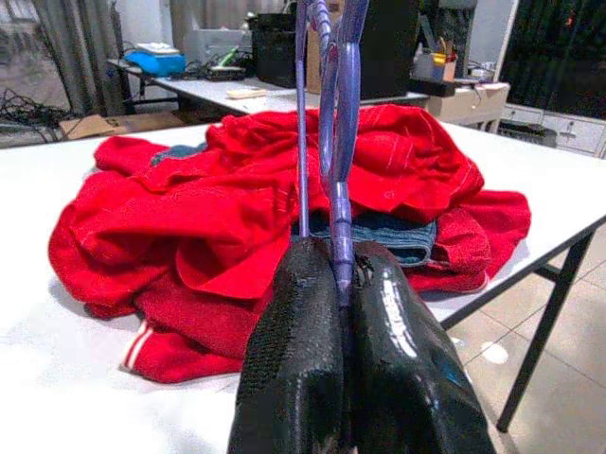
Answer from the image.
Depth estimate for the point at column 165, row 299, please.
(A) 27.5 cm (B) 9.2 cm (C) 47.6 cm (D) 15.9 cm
A
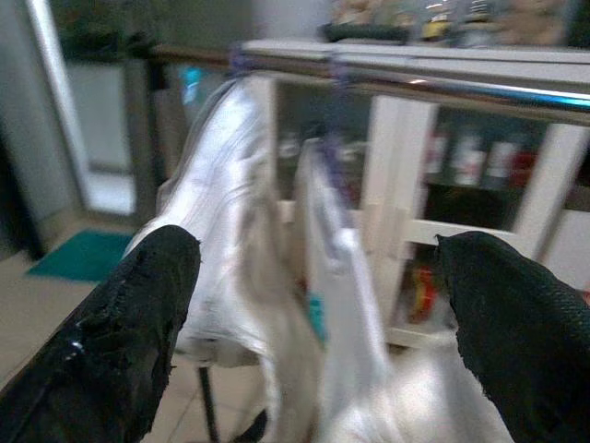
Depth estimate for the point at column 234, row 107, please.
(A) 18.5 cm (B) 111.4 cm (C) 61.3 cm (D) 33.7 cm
D
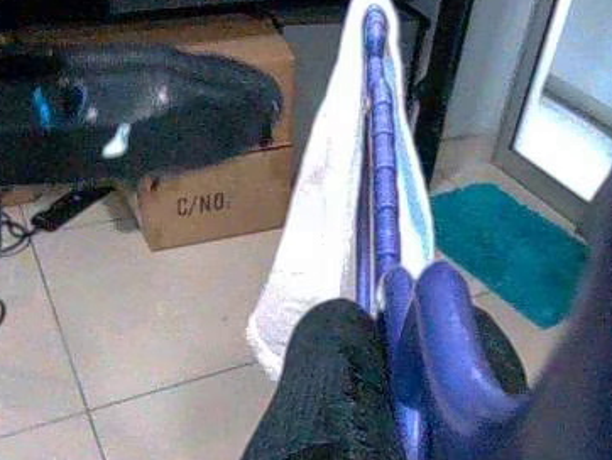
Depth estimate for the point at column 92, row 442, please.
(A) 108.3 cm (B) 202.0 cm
A
